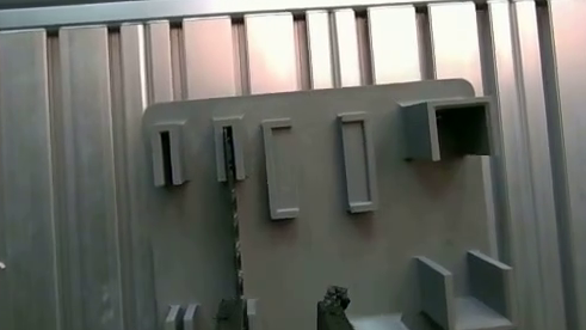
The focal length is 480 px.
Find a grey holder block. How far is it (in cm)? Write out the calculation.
Position in the image: (481, 311)
Opposite edges: (421, 298), (510, 289)
Apparent span = sqrt((510 - 421)^2 + (298 - 289)^2) = 89 px
True span: about 4.9 cm
Depth = focal length * true span / apparent span = 480 * 4.9 / 89 = 26.4 cm
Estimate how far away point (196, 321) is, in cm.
27.8
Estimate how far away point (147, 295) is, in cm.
29.3
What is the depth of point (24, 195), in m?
0.294
